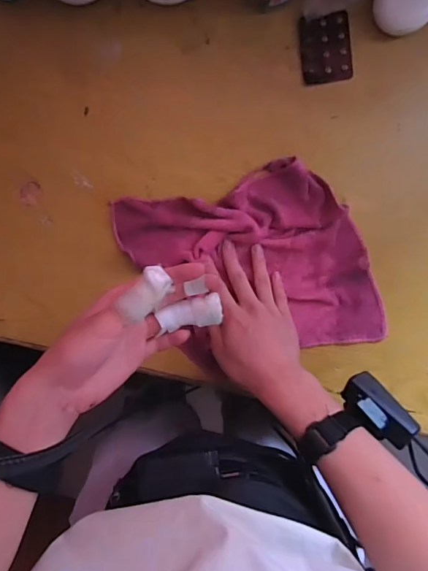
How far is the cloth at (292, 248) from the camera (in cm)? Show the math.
Endpoints: (120, 251), (368, 253)
True size: about 29.6 cm
Size in pixels = sqrt((368 - 120)^2 + (253 - 251)^2) = 248 px
Focal length: about 420 px
Depth = focal length * true size / size in pixels = 420 * 29.6 / 248 = 50.1 cm
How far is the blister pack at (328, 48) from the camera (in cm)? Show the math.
Endpoints: (326, 14), (326, 84)
True size: about 8.2 cm
Size in pixels = 84 - 14 = 70 px
Depth = focal length * true size / size in pixels = 420 * 8.2 / 70 = 49.2 cm
